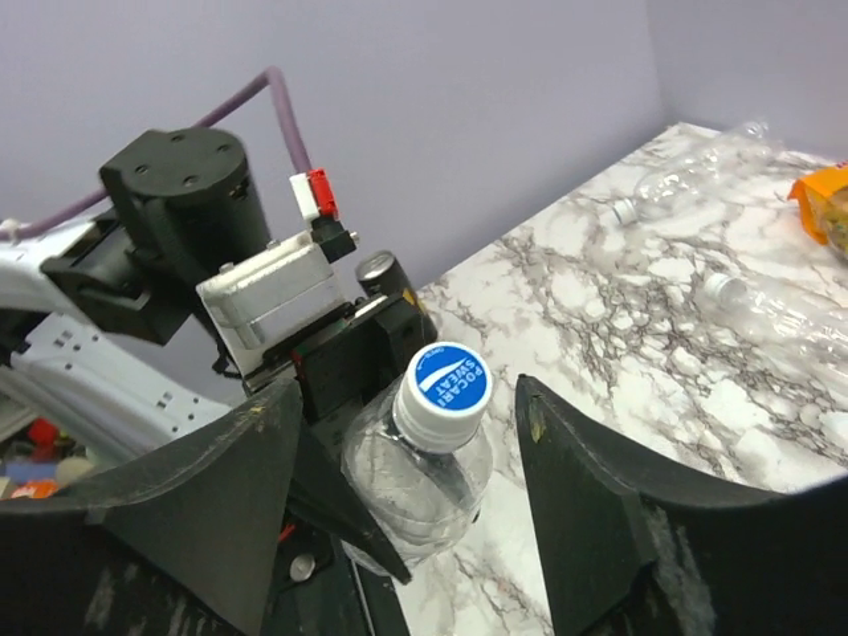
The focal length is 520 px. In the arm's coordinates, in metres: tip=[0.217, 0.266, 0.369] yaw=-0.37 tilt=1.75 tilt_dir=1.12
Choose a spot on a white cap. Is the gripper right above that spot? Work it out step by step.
White cap: pixel (443, 398)
Spot straight below the gripper: below the picture
Error right in the picture ≈ 0.003 m
Error up in the picture ≈ 0.013 m
Picture right, in the arm's axes = (cos(yaw), sin(yaw)) = (cos(-0.37), sin(-0.37)) = (0.932, -0.362)
Picture up, in the arm's axes = (-sin(yaw), cos(yaw)) = (0.362, 0.932)
Move = error right * picture right + error up * picture up = 0.003 * (0.932, -0.362) + 0.013 * (0.362, 0.932) = (0.008, 0.011) m
Target = tip + move = (0.217, 0.266) + (0.008, 0.011) = (0.225, 0.277) m
Length of the move = sqrt(0.008^2 + 0.011^2) = 0.014 m
Lined up (within 0.02 m)? 0.014 < 0.02, so yes
